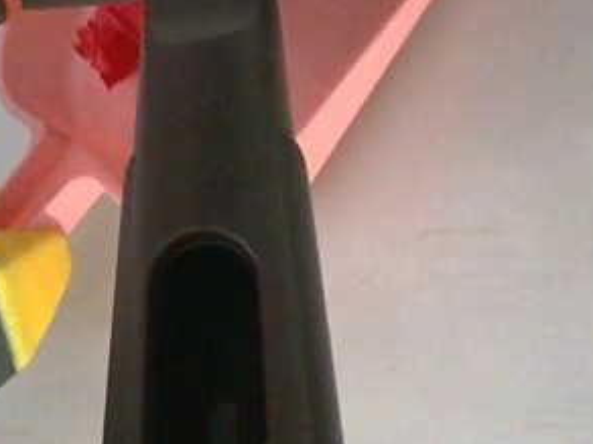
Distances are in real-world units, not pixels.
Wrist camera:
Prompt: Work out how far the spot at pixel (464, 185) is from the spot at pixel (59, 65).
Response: ~14.1 centimeters

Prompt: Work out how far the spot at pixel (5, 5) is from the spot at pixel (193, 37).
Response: ~5.0 centimeters

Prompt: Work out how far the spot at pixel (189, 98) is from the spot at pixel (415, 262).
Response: ~13.3 centimeters

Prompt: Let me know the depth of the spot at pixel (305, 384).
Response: ~7.8 centimeters

